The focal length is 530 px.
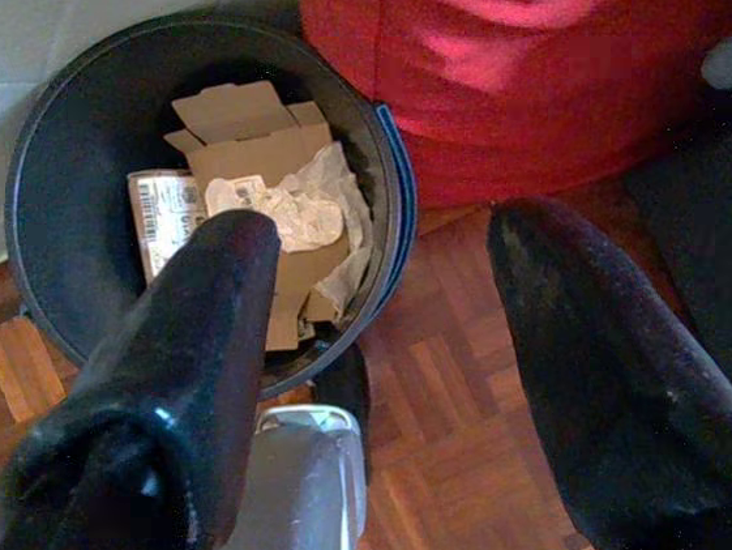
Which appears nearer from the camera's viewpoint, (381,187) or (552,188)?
(381,187)

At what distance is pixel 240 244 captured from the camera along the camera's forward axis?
0.265ft

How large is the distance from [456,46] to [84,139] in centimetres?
32.5

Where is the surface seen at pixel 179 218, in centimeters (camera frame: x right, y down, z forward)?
(-18.5, -5.6, 52.5)

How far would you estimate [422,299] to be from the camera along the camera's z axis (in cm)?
65.5

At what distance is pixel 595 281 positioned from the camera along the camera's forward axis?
6.6 cm

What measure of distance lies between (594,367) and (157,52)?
0.43 m

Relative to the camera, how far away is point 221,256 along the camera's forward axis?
0.07 metres

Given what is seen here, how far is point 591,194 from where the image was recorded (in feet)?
2.09

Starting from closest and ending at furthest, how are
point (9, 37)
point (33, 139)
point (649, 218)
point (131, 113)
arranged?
point (9, 37)
point (33, 139)
point (131, 113)
point (649, 218)

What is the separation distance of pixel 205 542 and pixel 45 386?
743mm

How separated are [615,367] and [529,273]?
0.98 inches

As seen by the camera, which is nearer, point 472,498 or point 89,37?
point 89,37

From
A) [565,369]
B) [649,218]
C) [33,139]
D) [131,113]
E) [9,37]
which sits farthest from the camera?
[649,218]

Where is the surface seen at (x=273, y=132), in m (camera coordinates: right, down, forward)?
(-0.090, -0.138, 0.510)

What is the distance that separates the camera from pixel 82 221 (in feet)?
1.54

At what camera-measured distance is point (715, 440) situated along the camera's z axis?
5.4cm

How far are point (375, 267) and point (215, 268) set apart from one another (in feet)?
1.24

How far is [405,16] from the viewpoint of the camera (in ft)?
0.87

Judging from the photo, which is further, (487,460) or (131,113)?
(487,460)

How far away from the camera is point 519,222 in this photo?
86mm

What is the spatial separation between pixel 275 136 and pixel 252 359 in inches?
18.19

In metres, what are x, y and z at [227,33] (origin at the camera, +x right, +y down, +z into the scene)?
(-0.105, -0.184, 0.397)
